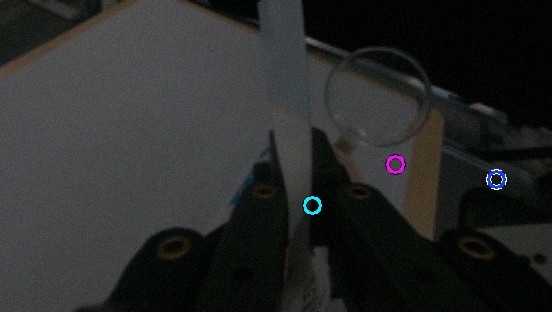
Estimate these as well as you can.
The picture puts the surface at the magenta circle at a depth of 14.8 inches.
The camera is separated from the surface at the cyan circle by 3.5 inches.
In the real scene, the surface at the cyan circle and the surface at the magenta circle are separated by 12.7 inches, point to point.
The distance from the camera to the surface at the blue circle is 48.9 inches.
